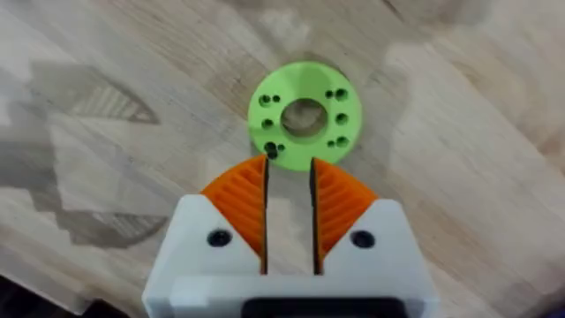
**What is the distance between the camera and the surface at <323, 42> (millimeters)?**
249mm

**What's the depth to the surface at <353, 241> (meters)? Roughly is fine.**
0.13m

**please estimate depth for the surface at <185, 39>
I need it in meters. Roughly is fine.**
0.25m

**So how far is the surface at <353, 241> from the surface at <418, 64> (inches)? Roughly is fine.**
7in

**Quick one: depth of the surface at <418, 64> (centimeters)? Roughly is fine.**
25cm

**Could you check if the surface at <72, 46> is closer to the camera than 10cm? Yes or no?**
no

